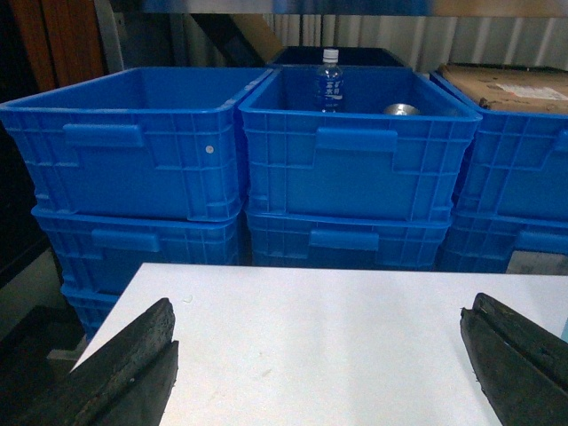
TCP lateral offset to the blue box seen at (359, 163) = 3 inches right
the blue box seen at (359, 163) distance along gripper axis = 15 inches
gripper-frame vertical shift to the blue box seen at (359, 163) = 4 inches down
